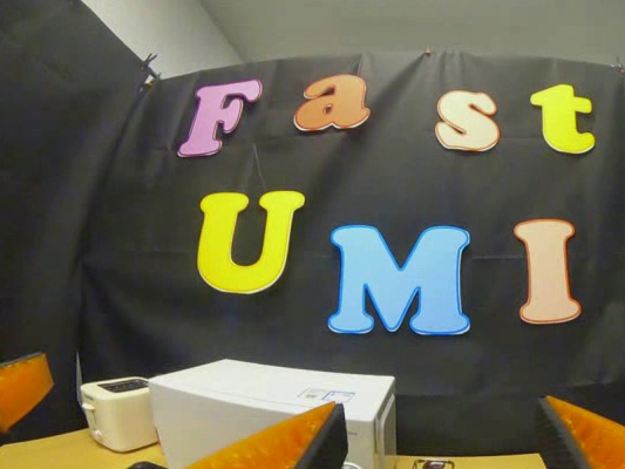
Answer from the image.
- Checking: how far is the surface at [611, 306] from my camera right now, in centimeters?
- 69.1 cm
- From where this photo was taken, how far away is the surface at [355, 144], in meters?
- 1.038 m
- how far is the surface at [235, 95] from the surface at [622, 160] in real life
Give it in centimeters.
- 126.0 cm
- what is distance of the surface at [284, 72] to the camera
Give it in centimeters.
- 121.9 cm
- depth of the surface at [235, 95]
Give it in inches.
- 48.2 in
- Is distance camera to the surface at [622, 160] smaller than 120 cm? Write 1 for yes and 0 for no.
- 1
